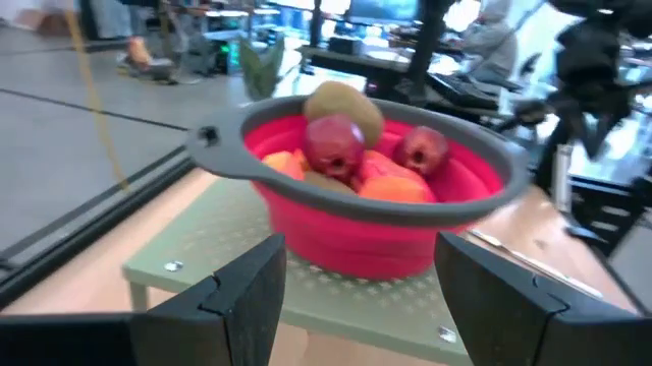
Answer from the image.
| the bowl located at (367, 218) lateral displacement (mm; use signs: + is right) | +8 |
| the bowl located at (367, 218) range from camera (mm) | 156 |
